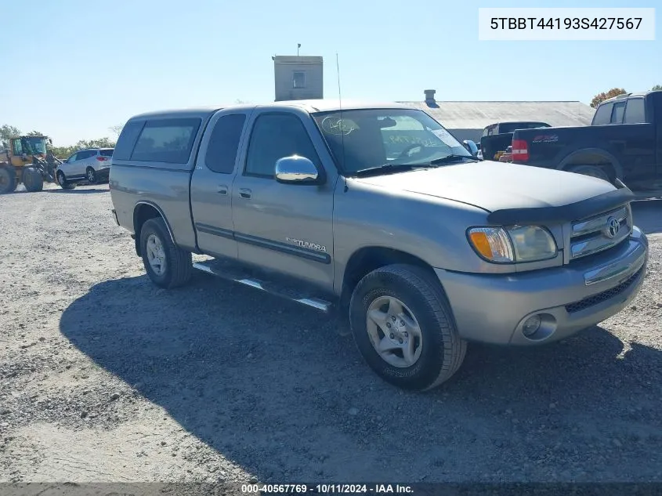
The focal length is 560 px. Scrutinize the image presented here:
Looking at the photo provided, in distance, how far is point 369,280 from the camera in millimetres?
3805

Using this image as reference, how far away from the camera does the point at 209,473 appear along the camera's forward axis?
3061 millimetres

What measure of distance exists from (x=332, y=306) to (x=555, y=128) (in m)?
6.37

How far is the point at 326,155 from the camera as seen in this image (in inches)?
166

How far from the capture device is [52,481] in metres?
3.08

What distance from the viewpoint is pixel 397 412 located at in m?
3.55

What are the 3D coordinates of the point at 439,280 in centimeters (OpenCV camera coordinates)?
(66, 20, 342)

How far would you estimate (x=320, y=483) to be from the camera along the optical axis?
2928mm

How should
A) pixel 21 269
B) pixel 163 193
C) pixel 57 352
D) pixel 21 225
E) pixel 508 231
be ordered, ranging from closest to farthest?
pixel 508 231, pixel 57 352, pixel 163 193, pixel 21 269, pixel 21 225

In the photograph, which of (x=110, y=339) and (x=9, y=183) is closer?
(x=110, y=339)

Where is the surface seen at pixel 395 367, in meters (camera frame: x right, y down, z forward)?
(0.43, 0.80, 3.77)

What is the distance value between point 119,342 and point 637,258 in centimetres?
416

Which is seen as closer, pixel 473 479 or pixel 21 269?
pixel 473 479

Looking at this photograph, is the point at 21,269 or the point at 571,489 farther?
the point at 21,269

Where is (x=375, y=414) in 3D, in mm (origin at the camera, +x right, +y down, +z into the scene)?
(280, 1048, 3545)

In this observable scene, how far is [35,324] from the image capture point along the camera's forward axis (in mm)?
5543

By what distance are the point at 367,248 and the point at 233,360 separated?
58.0 inches

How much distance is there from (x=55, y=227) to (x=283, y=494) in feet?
34.2

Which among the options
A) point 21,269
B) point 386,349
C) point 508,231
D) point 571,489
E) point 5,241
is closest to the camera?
point 571,489

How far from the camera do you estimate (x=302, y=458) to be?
3137 millimetres

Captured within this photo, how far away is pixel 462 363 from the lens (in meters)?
4.11

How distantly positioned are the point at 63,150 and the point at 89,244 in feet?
162

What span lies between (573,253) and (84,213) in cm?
1305
